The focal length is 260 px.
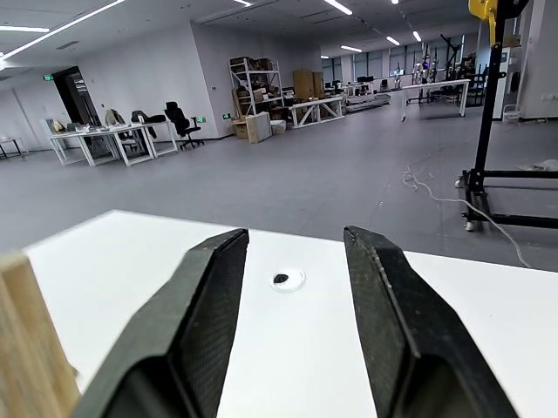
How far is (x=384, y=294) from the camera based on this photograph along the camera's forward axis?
0.201ft

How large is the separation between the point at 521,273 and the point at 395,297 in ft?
1.536

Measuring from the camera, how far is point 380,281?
6.4cm

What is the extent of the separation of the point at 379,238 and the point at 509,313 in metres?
0.380

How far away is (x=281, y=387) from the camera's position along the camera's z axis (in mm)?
296

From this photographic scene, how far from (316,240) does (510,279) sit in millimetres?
316

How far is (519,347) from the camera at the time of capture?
0.297 metres

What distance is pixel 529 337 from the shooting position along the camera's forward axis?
305mm

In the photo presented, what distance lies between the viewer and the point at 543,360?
0.916ft

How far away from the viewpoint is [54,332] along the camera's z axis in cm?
21.0

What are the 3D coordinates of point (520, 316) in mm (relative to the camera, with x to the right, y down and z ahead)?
(293, 120, 331)

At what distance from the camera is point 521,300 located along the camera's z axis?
350 millimetres

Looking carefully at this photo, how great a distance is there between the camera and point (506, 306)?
0.347 m

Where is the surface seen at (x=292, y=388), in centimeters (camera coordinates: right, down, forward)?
(0.5, 18.5, 29.3)

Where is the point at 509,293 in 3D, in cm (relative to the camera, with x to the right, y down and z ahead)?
(30.6, 9.9, 36.4)
